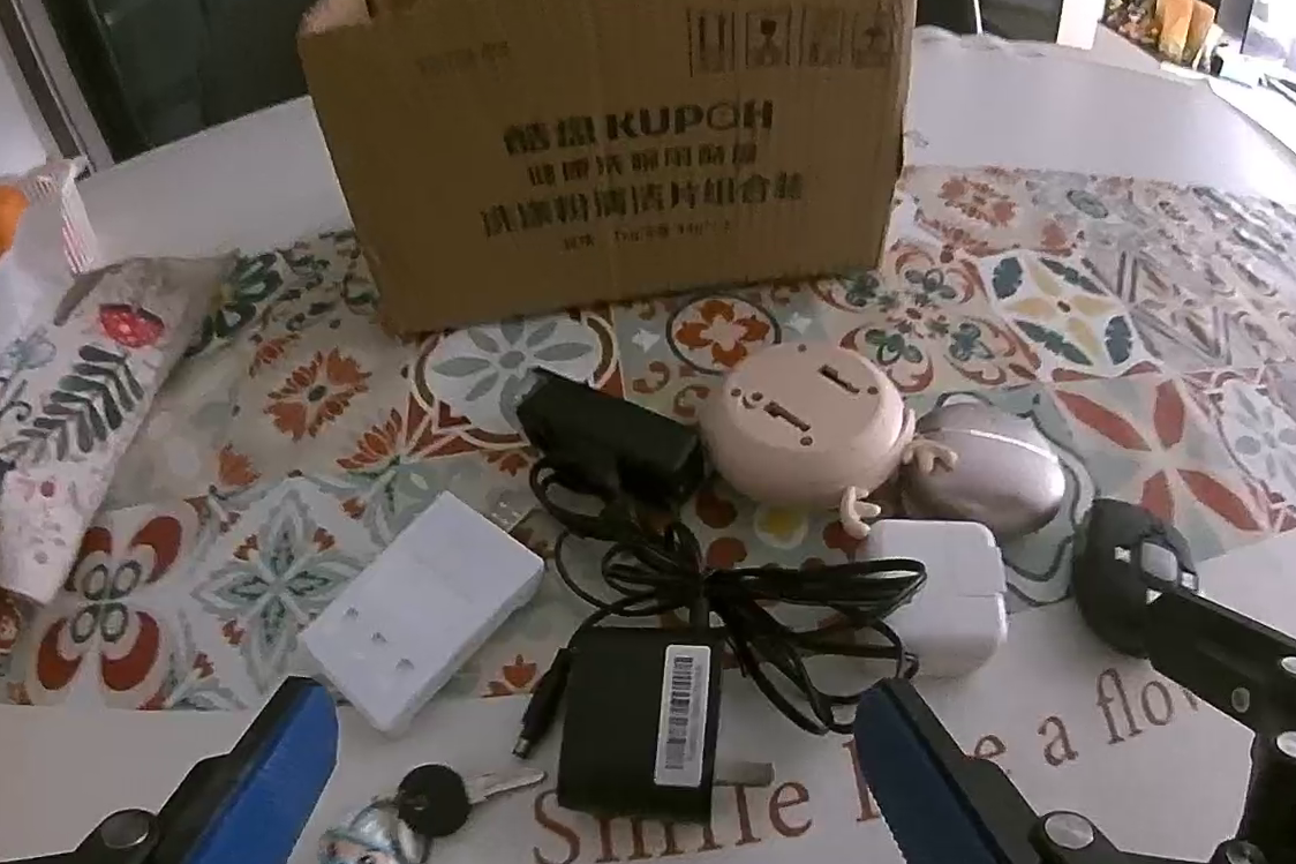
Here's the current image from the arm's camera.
If a person looks straight into the lens, is the black power adapter on their right side relative to the white charger?
yes

Should a claim that the black power adapter takes up less space than the cardboard box at (613, 134) be corrected?
no

Suppose you set the cardboard box at (613, 134) and the black power adapter one over the other. Which one could fully conceal the other beneath it, the black power adapter or the cardboard box at (613, 134)?
the cardboard box

To hide the part of the silver oval case at (995, 468), which half of the photo should you cover, the right or left?
right

If the black power adapter tows the white charger behind it, which way is the pair heading in the image, right or left?
left

